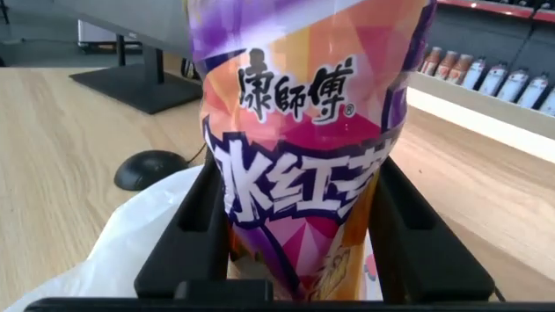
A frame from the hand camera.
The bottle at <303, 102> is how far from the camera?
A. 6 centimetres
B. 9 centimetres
A
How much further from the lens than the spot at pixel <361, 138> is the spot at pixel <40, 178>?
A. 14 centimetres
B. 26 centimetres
B
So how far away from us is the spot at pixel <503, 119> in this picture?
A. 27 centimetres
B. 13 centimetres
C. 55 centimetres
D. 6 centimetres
A
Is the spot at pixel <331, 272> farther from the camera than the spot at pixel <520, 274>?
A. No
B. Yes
A
